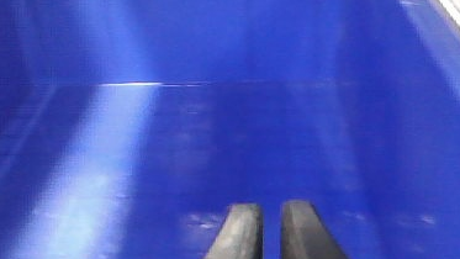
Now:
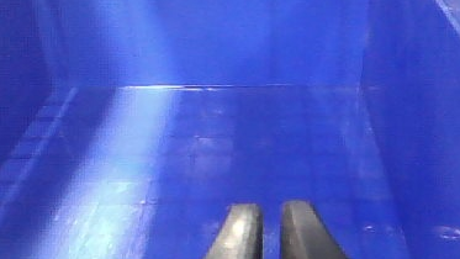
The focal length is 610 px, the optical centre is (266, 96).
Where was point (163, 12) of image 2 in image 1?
[141, 11]
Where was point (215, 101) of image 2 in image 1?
[193, 97]
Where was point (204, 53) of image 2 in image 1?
[181, 51]
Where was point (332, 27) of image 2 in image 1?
[307, 24]
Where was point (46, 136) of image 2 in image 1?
[25, 133]
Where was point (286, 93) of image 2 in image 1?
[263, 89]
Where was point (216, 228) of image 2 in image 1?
[196, 221]
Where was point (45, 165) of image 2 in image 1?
[24, 162]
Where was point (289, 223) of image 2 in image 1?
on the gripper
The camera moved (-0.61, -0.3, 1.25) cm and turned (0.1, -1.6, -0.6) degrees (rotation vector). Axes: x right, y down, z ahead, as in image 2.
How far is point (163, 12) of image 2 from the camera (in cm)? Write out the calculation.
Match in image 1: (141, 11)
Lens distortion: small
With the camera's turn undone = (141, 11) rotated by (-0.1, 1.6, 0.6) degrees = (160, 11)
Parallax in x = 160 - 163 = -3 px, too small to triangulate
Depth ≈ 57.8 cm
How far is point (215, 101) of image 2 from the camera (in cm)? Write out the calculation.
Match in image 1: (193, 97)
Lens distortion: small
With the camera's turn undone = (193, 97) rotated by (-0.1, 1.6, 0.6) degrees = (210, 97)
Parallax in x = 210 - 215 = -5 px, too small to triangulate
Depth ≈ 58.8 cm
